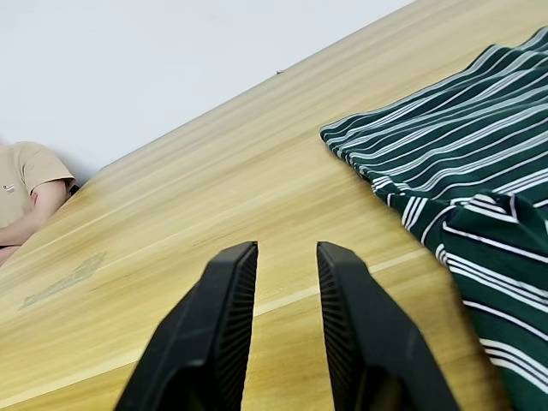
Work out whether point (471, 375) or point (440, 276) is the more distant one. Answer in a sentence.
Given point (471, 375) and point (440, 276), the farther one from the lens is point (440, 276).

Camera distance of point (74, 223), in centimetres? A rough figure will do. Answer in a sentence.
Relative to the camera, point (74, 223) sits at a depth of 50 cm.

Any idea how far point (471, 375) is from point (404, 143), in centimetres? A rough figure will do. Answer in a sentence.
A string stretched from point (471, 375) to point (404, 143) would measure 19 cm.

Estimate how far point (74, 223) lies from point (331, 79) in the physical scene. (in centimetres) A rough figure will do. Answer in a sentence.
Point (331, 79) and point (74, 223) are 56 cm apart.

Point (404, 143) is how far from the camera, in centimetres? A rough figure will do. Answer in a sentence.
Point (404, 143) is at a depth of 24 cm.

Judging by depth only, is point (331, 79) nearer to the viewer than point (422, 193)?
no

camera to point (374, 56) distance pls
(in centimetres) A rough figure will do. Answer in a sentence.
Looking through the camera, point (374, 56) is about 46 cm away.

How far is point (440, 276) from point (422, 193), in centimetres? A rough figure will do. Answer in a sentence.
distance from point (440, 276) to point (422, 193) is roughly 7 cm

